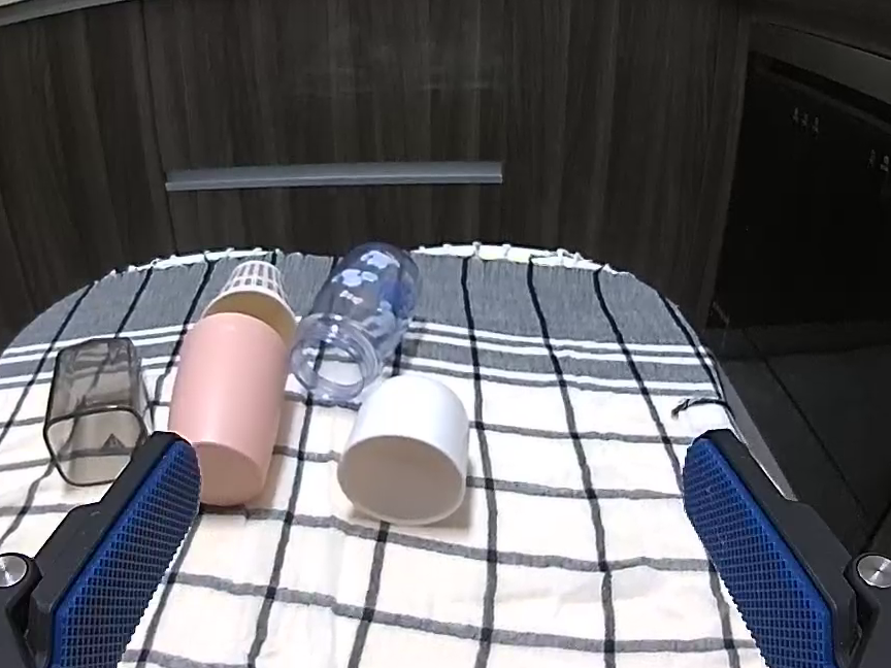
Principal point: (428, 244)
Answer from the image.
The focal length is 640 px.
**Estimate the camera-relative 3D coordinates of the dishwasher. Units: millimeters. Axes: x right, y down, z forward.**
508, -87, 615

